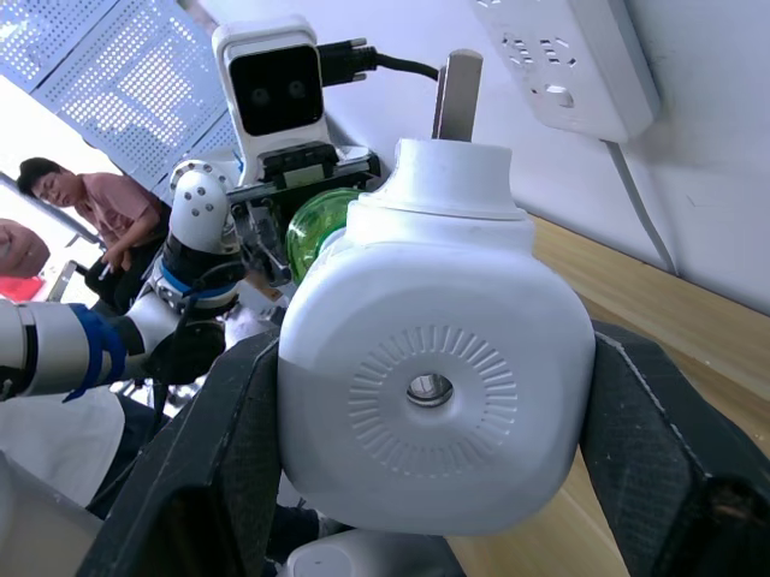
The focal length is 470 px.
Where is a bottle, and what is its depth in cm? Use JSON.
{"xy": [437, 349], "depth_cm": 8.2}
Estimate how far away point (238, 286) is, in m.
0.381
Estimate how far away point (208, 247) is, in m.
0.338
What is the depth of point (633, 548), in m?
0.069
